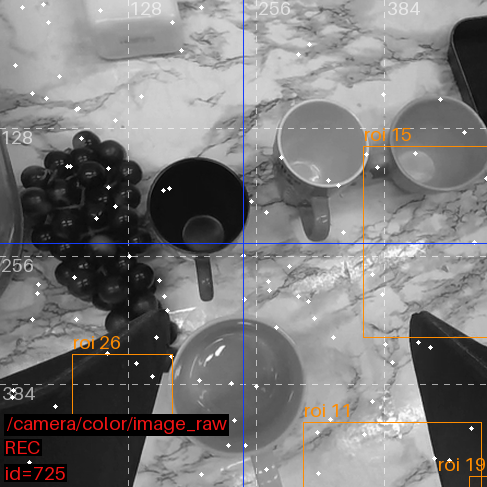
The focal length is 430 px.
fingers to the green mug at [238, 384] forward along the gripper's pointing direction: 6.7 centimeters
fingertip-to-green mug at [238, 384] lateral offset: 4.8 centimeters left
